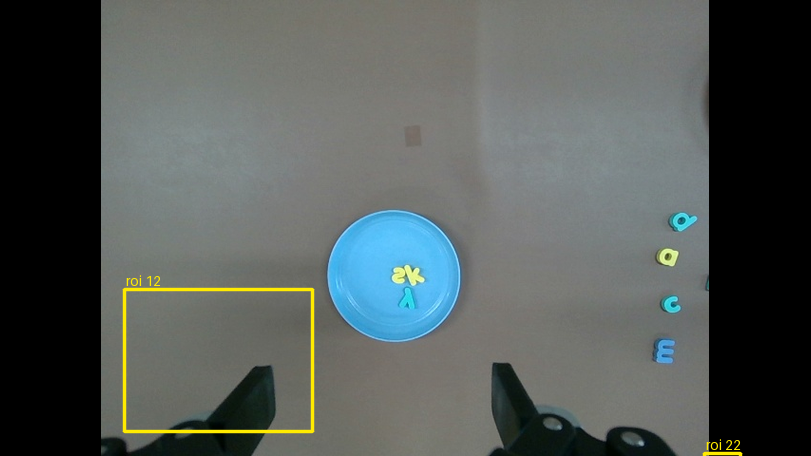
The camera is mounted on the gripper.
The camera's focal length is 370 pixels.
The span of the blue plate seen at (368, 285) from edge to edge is 0.198m.
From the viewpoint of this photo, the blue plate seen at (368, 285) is 0.568m away.
